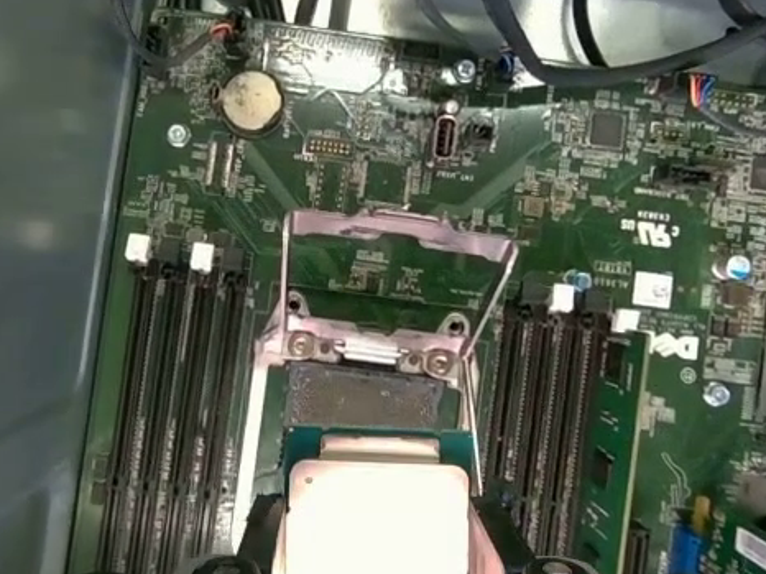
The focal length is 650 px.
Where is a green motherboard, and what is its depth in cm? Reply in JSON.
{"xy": [628, 203], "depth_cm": 22.6}
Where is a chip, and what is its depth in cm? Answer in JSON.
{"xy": [607, 124], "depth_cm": 22.6}
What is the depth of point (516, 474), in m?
0.22
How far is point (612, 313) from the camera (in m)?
0.22
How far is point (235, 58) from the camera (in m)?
0.23
